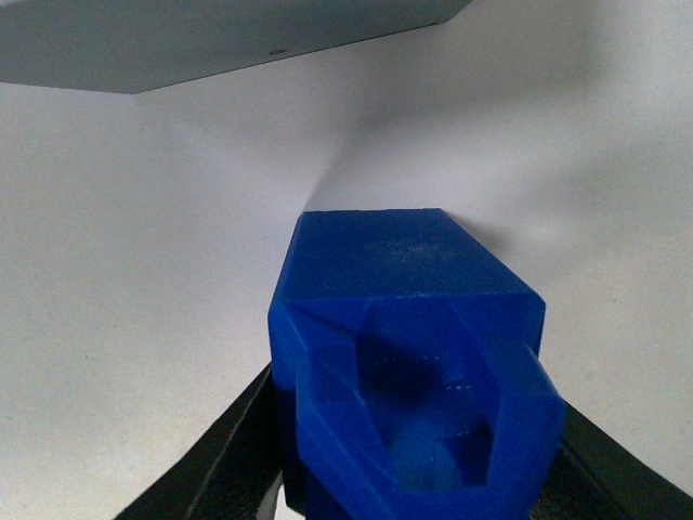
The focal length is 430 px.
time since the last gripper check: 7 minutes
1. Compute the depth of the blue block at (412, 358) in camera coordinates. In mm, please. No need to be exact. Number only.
74
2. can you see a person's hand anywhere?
no, none in view
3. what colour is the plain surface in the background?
it's a pale greyish white.
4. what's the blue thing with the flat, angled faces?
it looks like a chunky block with a hollow in it.
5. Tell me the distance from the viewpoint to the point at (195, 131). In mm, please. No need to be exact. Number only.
127
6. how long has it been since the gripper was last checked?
it's been 7 minutes since the last check.
